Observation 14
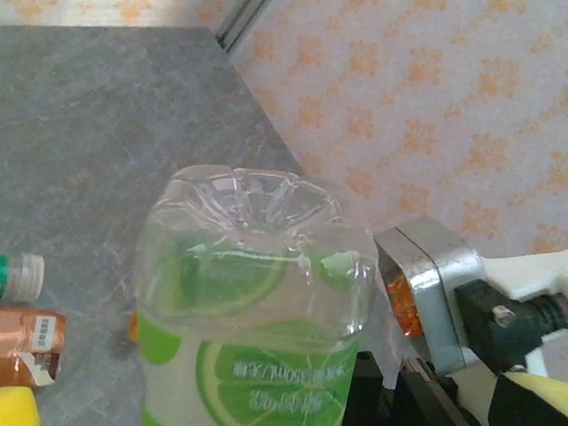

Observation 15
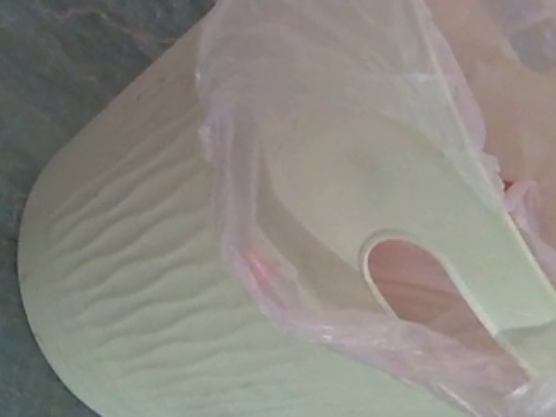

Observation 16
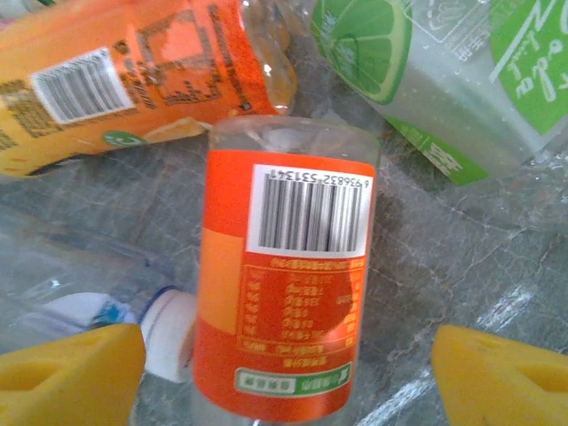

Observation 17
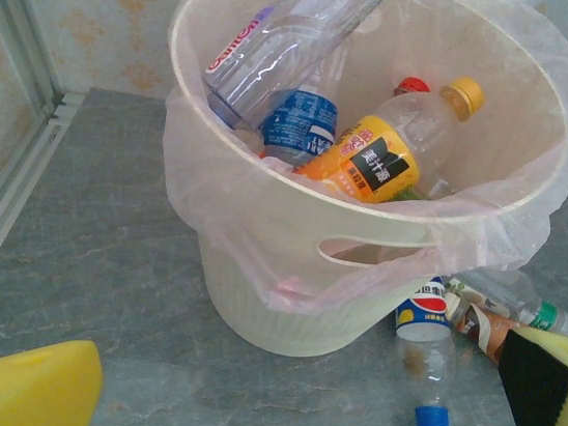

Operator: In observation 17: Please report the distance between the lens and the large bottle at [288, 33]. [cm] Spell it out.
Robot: thirty centimetres
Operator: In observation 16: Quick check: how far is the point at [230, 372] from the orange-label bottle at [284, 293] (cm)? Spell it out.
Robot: three centimetres
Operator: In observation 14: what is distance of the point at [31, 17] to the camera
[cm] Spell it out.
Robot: fifty-four centimetres
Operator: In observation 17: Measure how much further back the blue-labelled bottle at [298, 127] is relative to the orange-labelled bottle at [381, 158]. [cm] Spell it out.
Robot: four centimetres
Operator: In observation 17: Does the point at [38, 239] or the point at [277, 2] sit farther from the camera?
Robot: the point at [38, 239]
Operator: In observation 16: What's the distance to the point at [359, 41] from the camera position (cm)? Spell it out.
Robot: ten centimetres
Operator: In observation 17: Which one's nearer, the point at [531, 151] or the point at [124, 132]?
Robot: the point at [531, 151]
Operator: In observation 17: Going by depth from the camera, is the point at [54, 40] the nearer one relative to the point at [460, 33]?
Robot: nope
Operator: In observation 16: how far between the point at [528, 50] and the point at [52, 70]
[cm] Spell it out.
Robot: fourteen centimetres
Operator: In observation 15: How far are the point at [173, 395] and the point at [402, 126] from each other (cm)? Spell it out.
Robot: twenty-one centimetres
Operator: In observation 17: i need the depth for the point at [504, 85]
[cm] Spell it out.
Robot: thirty centimetres
